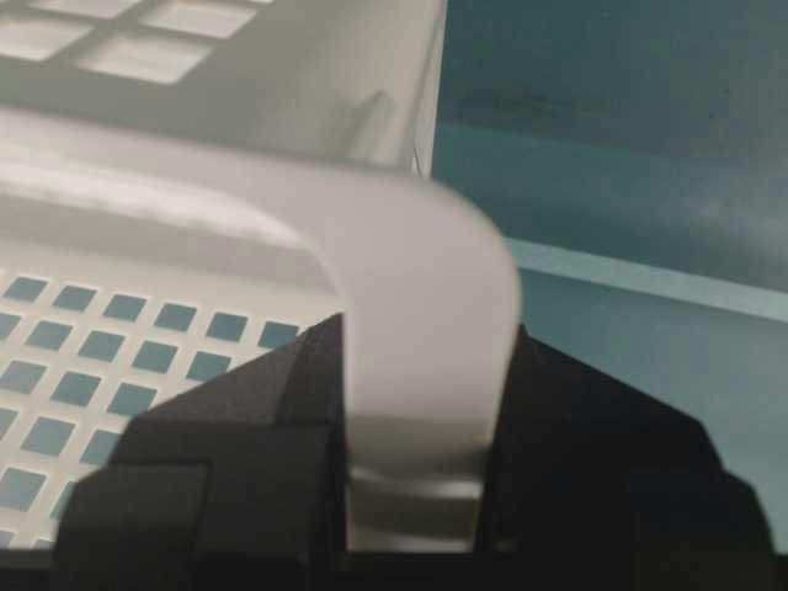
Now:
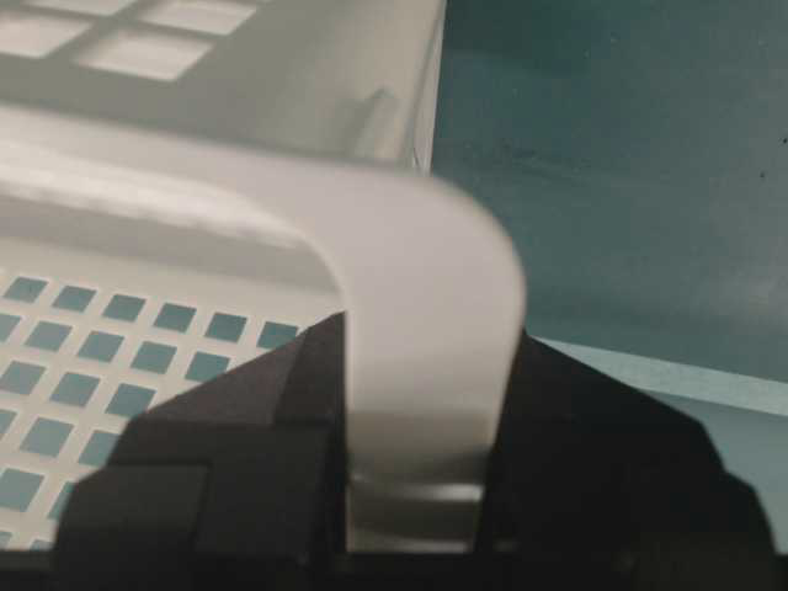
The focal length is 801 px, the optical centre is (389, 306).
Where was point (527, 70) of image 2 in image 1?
[559, 42]
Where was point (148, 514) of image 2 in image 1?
on the gripper
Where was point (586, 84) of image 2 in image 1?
[600, 52]
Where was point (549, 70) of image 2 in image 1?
[575, 42]
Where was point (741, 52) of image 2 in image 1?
[709, 32]
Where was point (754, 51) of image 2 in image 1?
[718, 31]
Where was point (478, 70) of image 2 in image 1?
[524, 41]
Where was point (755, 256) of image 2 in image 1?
[719, 184]
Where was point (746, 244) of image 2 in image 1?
[712, 175]
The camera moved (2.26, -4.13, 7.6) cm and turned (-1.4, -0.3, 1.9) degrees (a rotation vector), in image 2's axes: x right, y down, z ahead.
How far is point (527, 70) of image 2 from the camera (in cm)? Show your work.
Match in image 1: (559, 42)
Lens distortion: small
Corrected for the turn = (559, 42) rotated by (1.4, 0.3, -1.9) degrees = (556, 14)
Parallax in y = 14 - 70 = -56 px
Pixels from centre = 14 - 306 = -292 px
Depth = (focal length * move down - pixels from centre * move ahead) / parallax = (801 * (-4.13) - (-292) * 7.6) / (-56) = (-3308.13 - (-2219.2)) / (-56) = -1088.93 / (-56) = 19.4 cm
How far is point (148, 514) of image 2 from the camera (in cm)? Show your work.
Match in image 1: it moves with the camera, so can't triangulate
Depth by eye: about 8.2 cm
